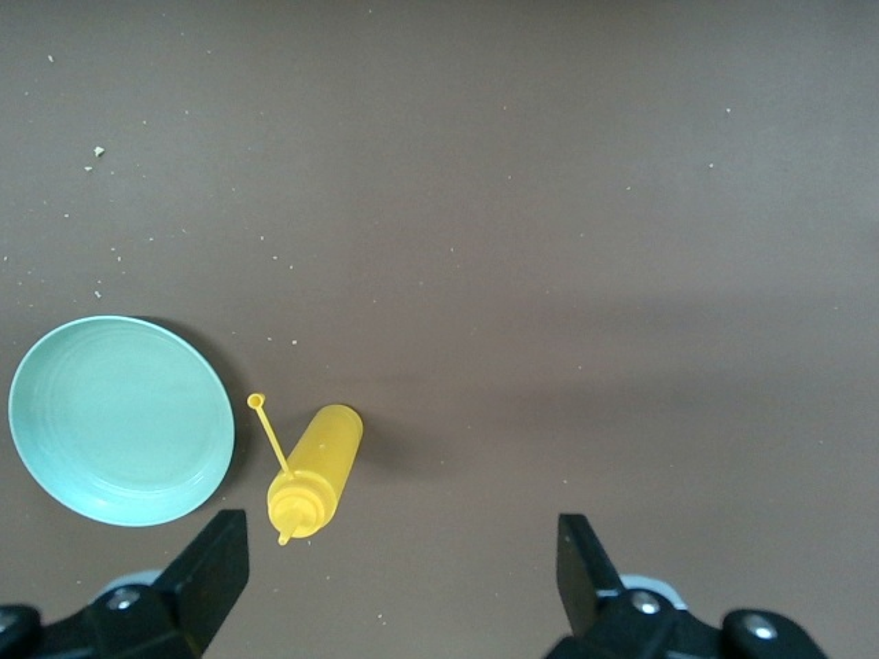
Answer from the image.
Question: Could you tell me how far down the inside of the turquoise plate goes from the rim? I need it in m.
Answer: ~0.020 m

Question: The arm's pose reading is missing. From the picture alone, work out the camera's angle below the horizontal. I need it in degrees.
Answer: ~79 deg

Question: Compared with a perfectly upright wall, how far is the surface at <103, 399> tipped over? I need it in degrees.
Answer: ~87 deg

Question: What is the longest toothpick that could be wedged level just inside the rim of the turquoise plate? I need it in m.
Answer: ~0.187 m

